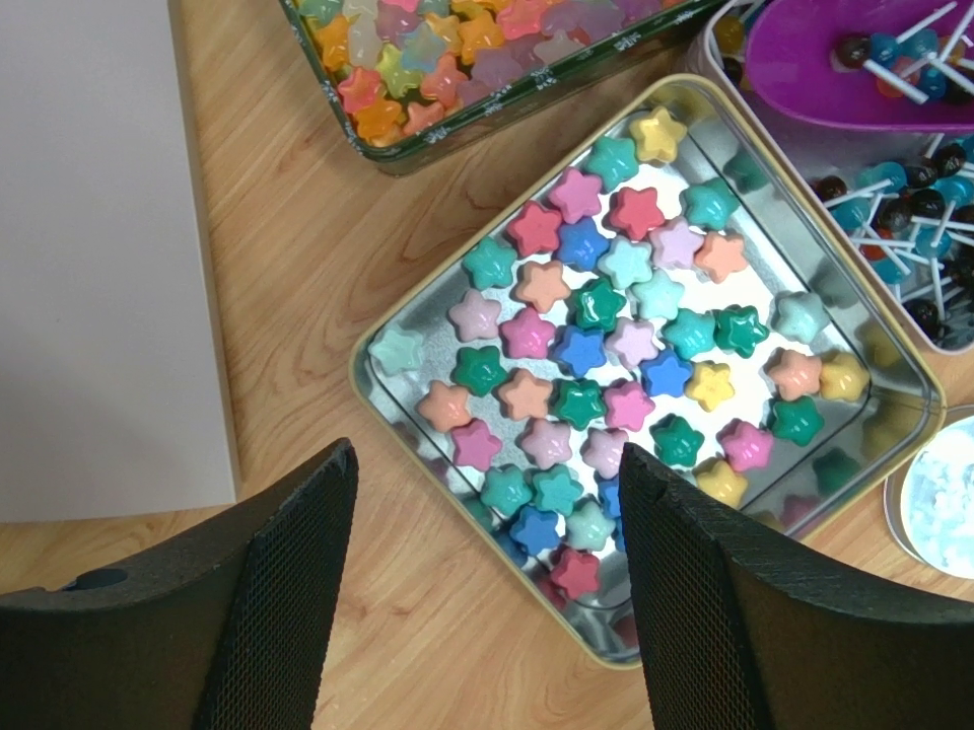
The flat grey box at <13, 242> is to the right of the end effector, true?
No.
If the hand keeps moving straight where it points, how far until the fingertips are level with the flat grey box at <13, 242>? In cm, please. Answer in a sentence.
In the gripper's forward direction, the gap from the tips to the flat grey box at <13, 242> measures 14.0 centimeters.
